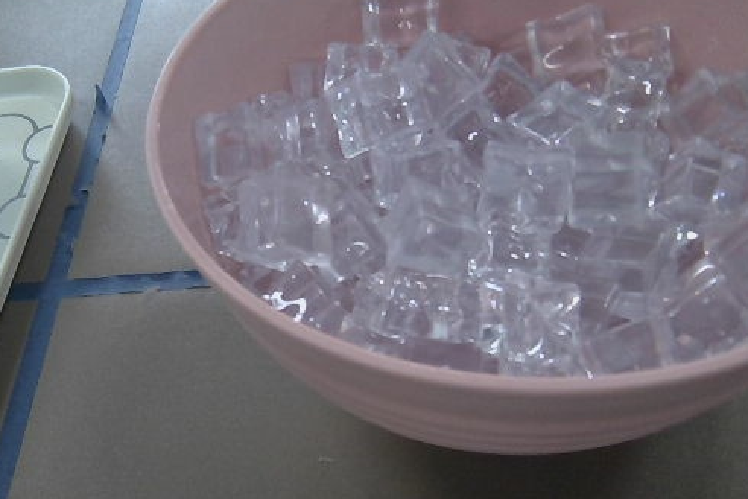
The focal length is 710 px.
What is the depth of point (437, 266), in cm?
19.4
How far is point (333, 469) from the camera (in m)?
0.234
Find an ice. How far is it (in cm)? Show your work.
Pixel: (402, 9)
Edge pixels: (362, 13), (438, 13)
Size in pixels = 438 - 362 = 76 px
Physical size ≈ 2.8 cm
Depth = focal length · physical size / size in pixels = 710 · 2.8 / 76 = 26.2 cm
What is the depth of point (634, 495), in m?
0.215
